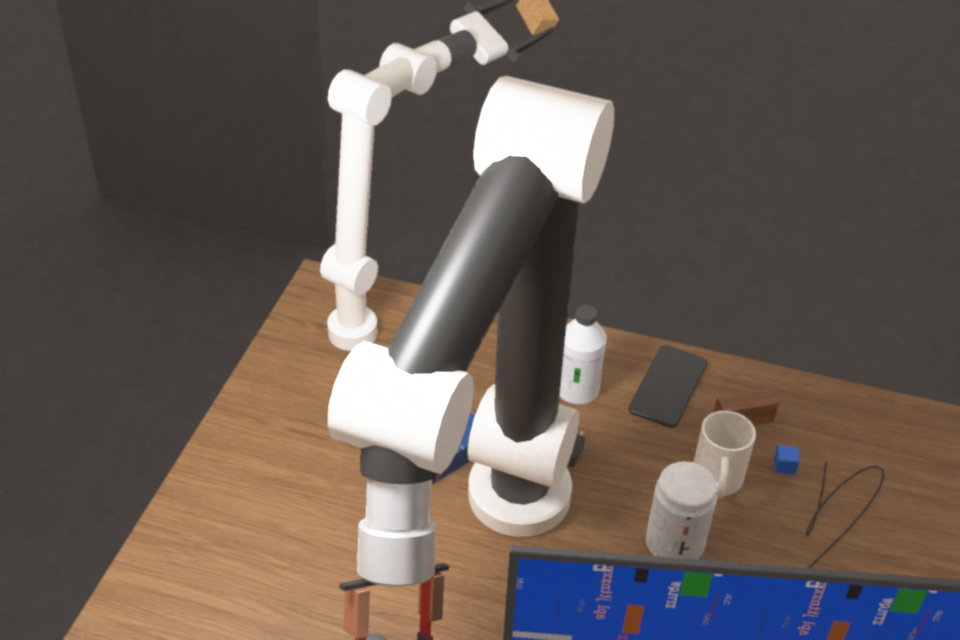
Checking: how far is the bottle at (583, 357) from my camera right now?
1.78 m.

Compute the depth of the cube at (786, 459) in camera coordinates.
1.74 m.

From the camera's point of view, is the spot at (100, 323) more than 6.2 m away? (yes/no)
No.

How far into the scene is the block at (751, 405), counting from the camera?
1.80 m.

